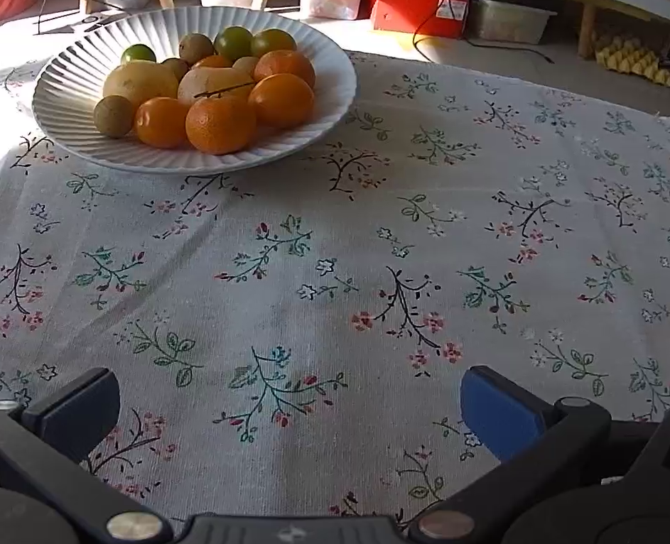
What distance is the table @ x=542, y=221 from the camera at, in millimetres?

Roughly 311mm.

Please identify which of the surface at x=299, y=1 and the white ribbed plate @ x=59, y=86 is nearest the camera.

the white ribbed plate @ x=59, y=86

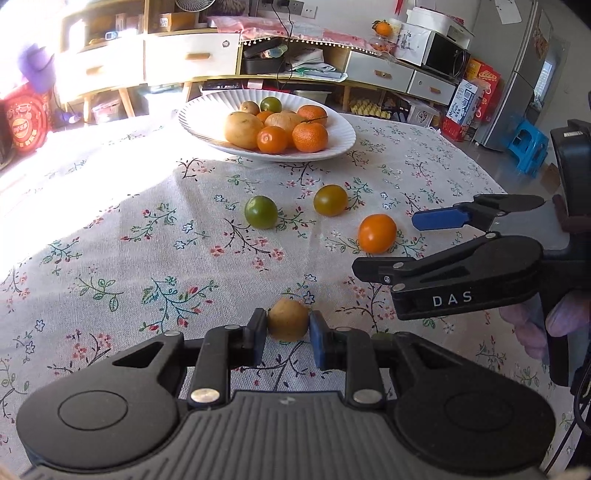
What distance is the small brown fruit @ x=287, y=325 from the camera at, in millimetres?

Roughly 143mm.

Please identify which of the floral tablecloth @ x=111, y=240 and the surface at x=429, y=226 is nearest the camera.

the floral tablecloth @ x=111, y=240

